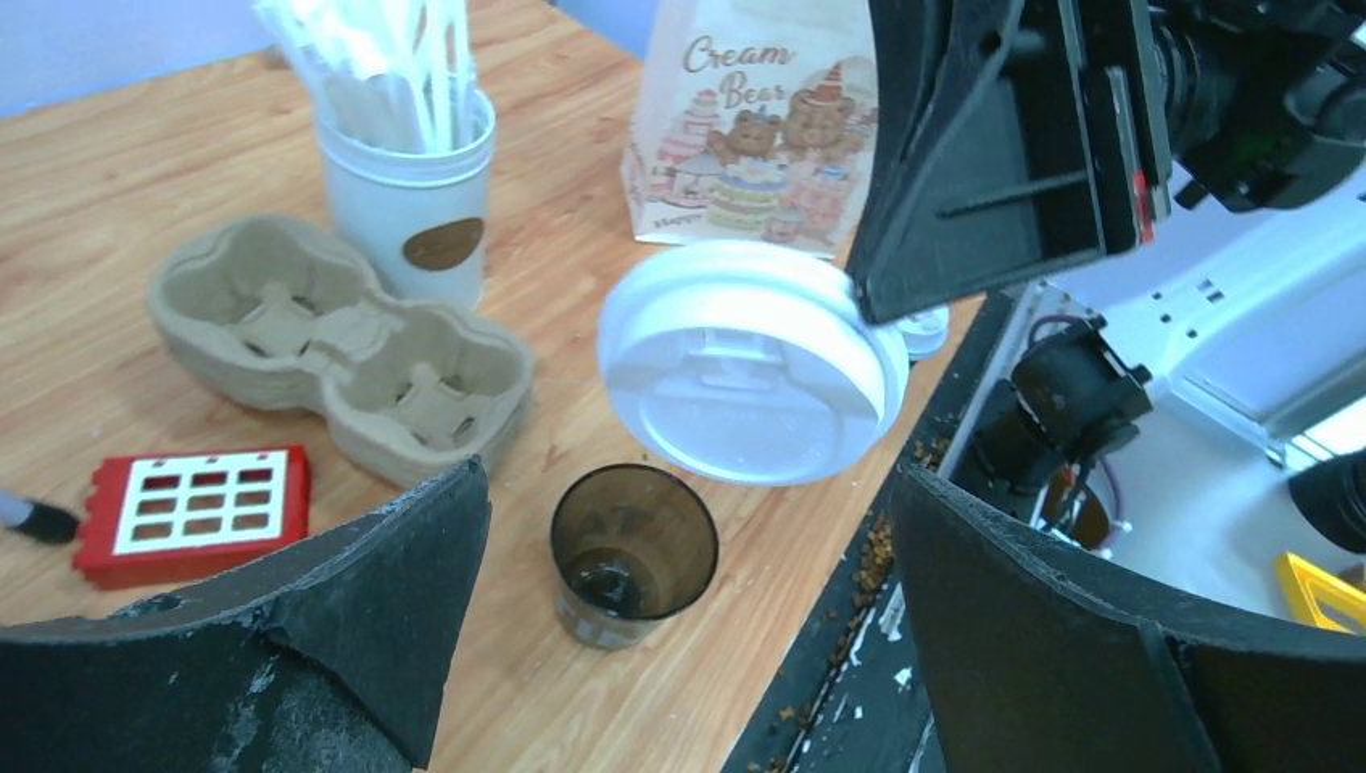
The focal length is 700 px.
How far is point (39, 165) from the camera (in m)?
0.510
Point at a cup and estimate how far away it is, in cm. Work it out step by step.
Position in the image: (405, 197)
Edges: (331, 220), (488, 197)
Span in pixels = sqrt((488 - 331)^2 + (220 - 197)^2) = 159 px
Real span: about 10.1 cm
Distance = focal length * real span / span in pixels = 700 * 10.1 / 159 = 44.5 cm
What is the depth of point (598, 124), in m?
0.744
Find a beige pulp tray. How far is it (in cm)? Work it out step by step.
Position in the image: (282, 326)
Edges: (171, 257), (512, 441)
Span in pixels = sqrt((512 - 171)^2 + (441 - 257)^2) = 387 px
Real span: about 21.8 cm
Distance = focal length * real span / span in pixels = 700 * 21.8 / 387 = 39.4 cm
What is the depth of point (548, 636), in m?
0.410
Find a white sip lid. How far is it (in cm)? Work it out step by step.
Position in the image: (751, 374)
Edges: (598, 332), (904, 393)
Span in pixels = sqrt((904 - 598)^2 + (393 - 332)^2) = 312 px
Real span: about 8.4 cm
Distance = focal length * real span / span in pixels = 700 * 8.4 / 312 = 18.8 cm
